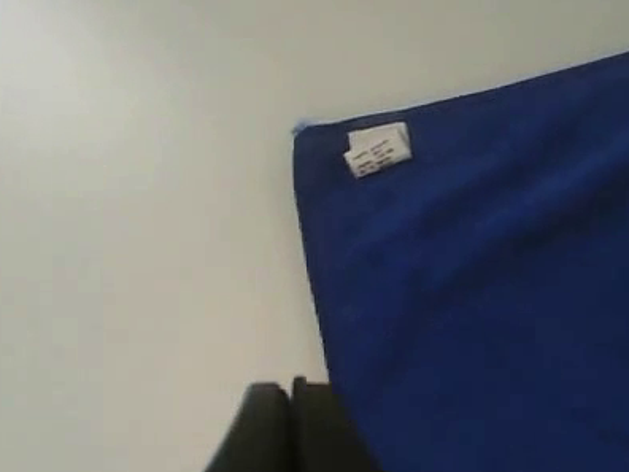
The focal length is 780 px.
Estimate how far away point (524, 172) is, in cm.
31.6
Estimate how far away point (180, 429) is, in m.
0.330
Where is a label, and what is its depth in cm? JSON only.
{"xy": [377, 151], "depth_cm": 33.5}
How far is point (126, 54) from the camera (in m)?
0.379
